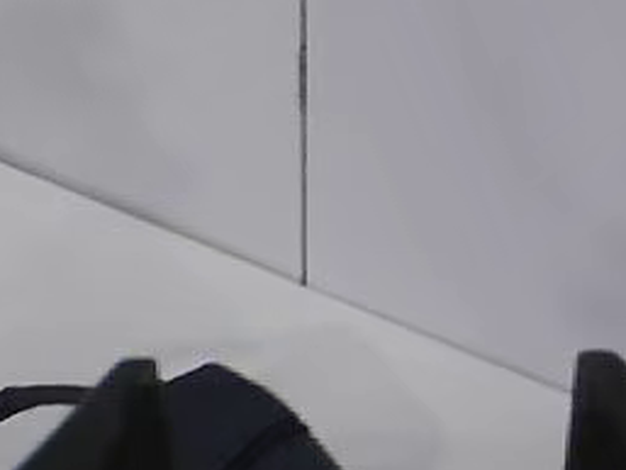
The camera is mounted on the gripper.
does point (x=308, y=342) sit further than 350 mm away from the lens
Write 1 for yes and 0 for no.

1

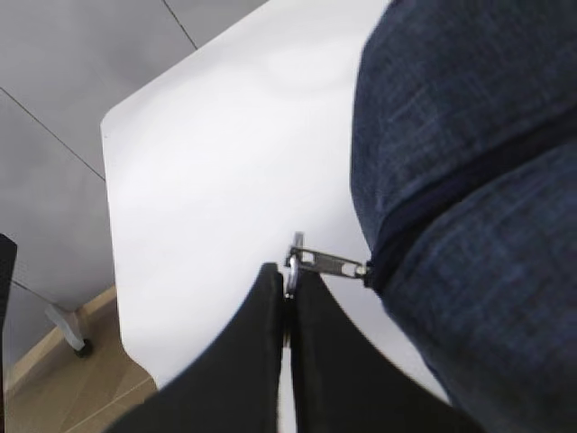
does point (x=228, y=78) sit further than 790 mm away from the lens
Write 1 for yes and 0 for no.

0

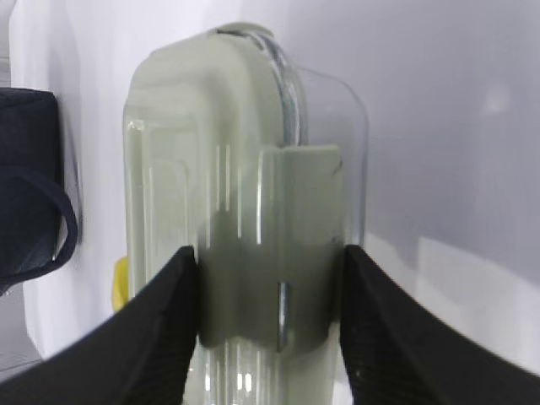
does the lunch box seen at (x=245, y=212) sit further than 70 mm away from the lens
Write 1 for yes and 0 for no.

1

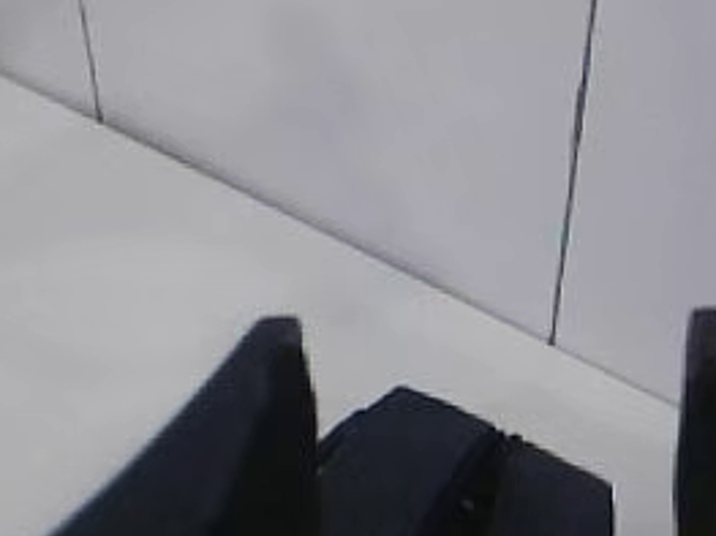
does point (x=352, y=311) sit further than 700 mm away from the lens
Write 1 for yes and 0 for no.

1

